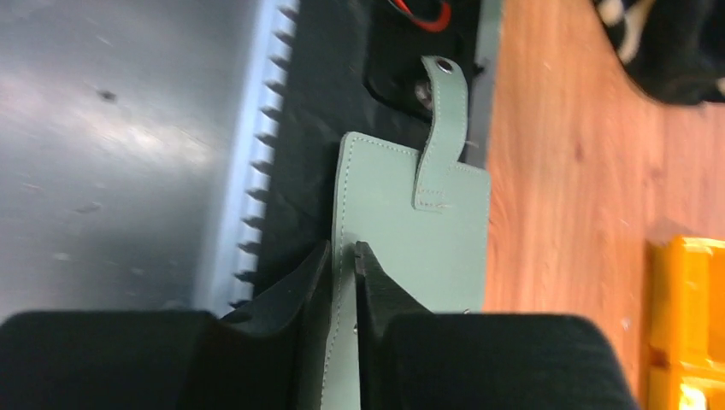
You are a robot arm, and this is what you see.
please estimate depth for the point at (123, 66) 0.119 metres
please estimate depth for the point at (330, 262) 0.139 metres
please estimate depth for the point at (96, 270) 0.113 metres
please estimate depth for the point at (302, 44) 0.154 metres
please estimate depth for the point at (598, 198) 0.313 metres
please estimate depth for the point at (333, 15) 0.163 metres
